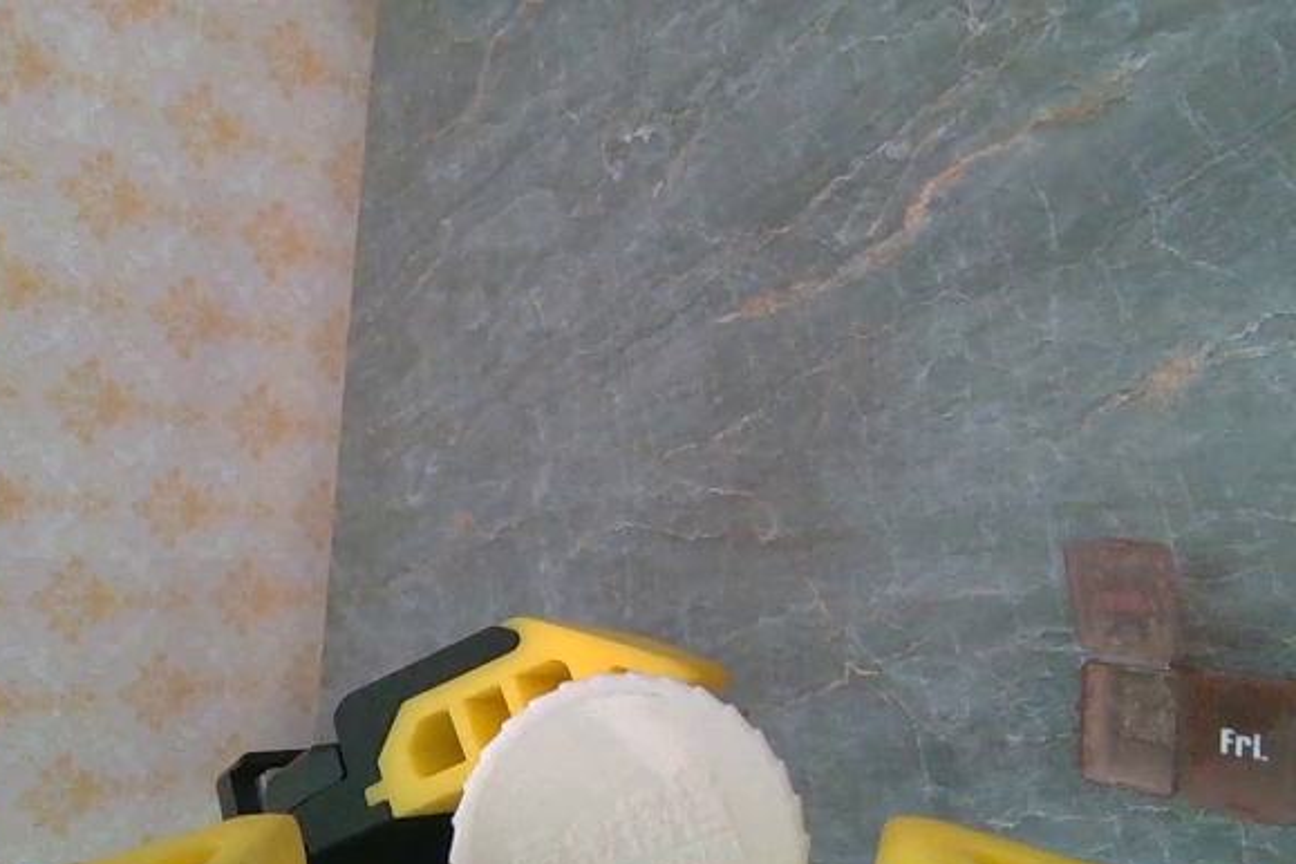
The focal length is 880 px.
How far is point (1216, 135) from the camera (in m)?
0.27
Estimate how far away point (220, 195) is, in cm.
65.6
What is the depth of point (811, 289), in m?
0.37
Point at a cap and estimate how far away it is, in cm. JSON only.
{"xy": [632, 844], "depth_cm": 10.4}
